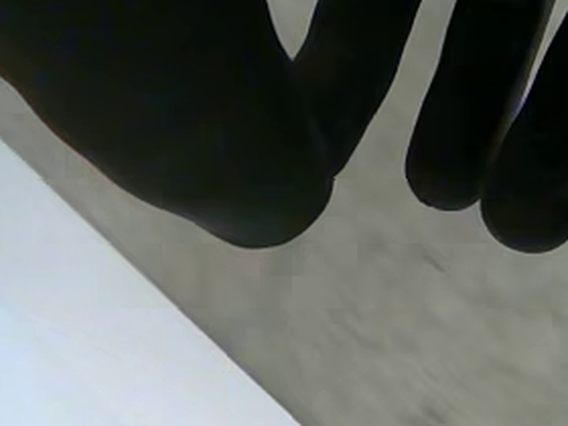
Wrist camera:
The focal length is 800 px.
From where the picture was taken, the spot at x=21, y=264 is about 0.601 m away.
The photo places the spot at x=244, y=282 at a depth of 0.671 m.
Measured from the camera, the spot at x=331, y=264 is 0.632 m away.
